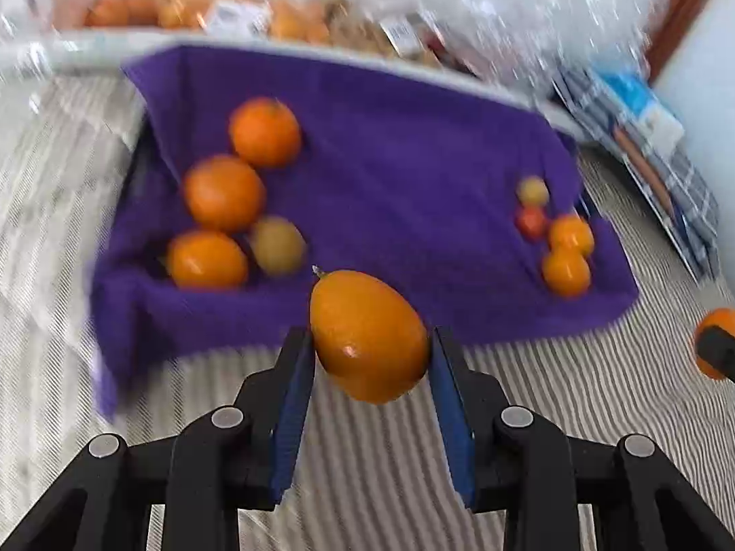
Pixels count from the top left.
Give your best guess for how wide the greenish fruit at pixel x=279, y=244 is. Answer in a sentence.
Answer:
The width of the greenish fruit at pixel x=279, y=244 is 26 mm.
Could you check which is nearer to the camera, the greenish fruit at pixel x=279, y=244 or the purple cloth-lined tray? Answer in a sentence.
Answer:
Comparing how far the greenish fruit at pixel x=279, y=244 and the purple cloth-lined tray are from the camera, the nearer is the greenish fruit.
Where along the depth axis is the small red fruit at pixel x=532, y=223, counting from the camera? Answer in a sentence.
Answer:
The camera sees the small red fruit at pixel x=532, y=223 at a depth of 279 mm.
